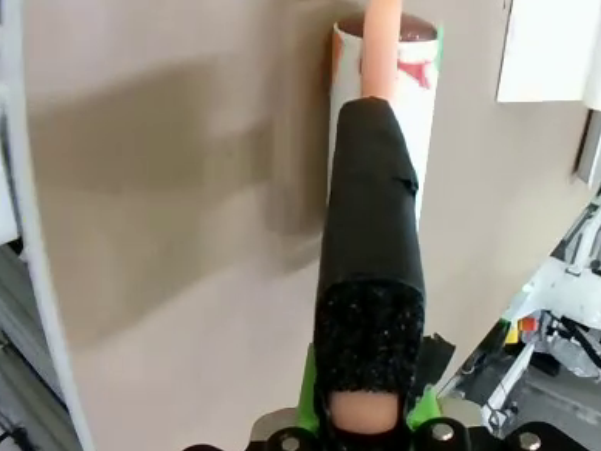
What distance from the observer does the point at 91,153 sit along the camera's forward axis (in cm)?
15.8

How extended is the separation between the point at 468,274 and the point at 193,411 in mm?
340

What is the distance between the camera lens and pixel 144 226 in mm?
185

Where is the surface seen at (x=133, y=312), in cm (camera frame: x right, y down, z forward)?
(-6.1, 3.1, 19.4)

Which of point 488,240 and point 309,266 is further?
point 488,240

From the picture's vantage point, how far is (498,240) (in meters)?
0.555

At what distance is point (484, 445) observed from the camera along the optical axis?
0.109m

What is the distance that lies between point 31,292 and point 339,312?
0.570 metres

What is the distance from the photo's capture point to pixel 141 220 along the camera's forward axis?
18.3 cm

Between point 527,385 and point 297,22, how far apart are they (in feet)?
13.786

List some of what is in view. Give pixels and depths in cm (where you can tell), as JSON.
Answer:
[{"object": "roller", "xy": [387, 107]}, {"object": "table", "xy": [184, 68], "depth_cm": 17.4}]

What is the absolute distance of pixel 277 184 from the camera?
23.4 cm

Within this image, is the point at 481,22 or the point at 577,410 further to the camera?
the point at 577,410

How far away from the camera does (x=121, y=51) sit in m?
0.153

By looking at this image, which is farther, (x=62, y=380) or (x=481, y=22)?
(x=481, y=22)

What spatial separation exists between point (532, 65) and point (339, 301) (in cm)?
36.0

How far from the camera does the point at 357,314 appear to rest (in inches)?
3.99

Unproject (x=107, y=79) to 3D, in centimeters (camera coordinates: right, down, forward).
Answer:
(-5.7, -4.2, 15.3)
